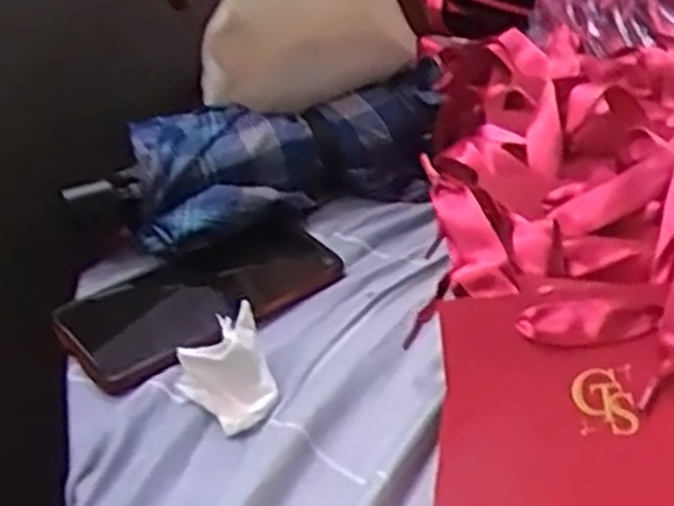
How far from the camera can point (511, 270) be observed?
43.3cm

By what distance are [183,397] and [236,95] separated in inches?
8.96

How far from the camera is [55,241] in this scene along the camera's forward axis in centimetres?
62.6

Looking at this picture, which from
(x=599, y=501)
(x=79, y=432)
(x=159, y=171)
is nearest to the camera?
(x=599, y=501)

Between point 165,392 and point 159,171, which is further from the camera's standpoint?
point 159,171

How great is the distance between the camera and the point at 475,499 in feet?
1.322

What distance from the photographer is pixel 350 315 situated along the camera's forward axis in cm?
52.9

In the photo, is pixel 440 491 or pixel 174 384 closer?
pixel 440 491

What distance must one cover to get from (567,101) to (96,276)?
11.91 inches

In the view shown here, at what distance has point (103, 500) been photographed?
42.6cm

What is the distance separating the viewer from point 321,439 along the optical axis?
456 millimetres

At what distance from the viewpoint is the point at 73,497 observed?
432 mm

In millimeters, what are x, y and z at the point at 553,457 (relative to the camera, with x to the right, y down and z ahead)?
(98, 92, 399)

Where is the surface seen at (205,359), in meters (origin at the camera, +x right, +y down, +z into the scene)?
(-0.067, 0.054, 0.458)

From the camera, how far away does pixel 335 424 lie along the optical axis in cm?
46.4

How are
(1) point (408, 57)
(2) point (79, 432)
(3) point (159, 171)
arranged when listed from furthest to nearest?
(1) point (408, 57), (3) point (159, 171), (2) point (79, 432)

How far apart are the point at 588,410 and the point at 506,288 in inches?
2.64

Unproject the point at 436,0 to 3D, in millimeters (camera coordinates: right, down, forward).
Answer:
(90, -228, 800)

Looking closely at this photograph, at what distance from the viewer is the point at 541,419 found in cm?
40.6

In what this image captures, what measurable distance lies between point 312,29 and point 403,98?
7.9 centimetres

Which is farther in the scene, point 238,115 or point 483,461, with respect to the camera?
point 238,115

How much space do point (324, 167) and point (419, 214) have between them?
7.3 cm

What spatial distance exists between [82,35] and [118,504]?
550 millimetres
